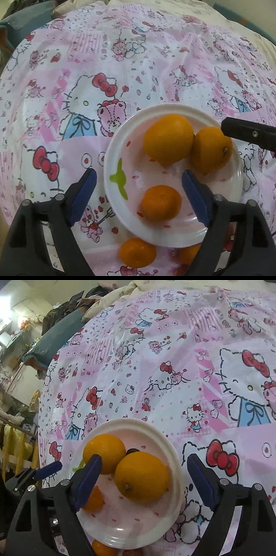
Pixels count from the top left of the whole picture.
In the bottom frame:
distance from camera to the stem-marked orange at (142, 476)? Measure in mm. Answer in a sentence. Measured from the camera, the stem-marked orange at (142, 476) is 122 millimetres away.
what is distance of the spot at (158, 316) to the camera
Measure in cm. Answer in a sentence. The camera is separated from the spot at (158, 316) by 31.0 centimetres.
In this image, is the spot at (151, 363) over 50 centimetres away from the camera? no
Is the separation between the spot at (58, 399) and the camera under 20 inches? yes
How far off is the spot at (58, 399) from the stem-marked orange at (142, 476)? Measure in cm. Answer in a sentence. The straight-line distance between the stem-marked orange at (142, 476) and the spot at (58, 399) is 33.8 centimetres.
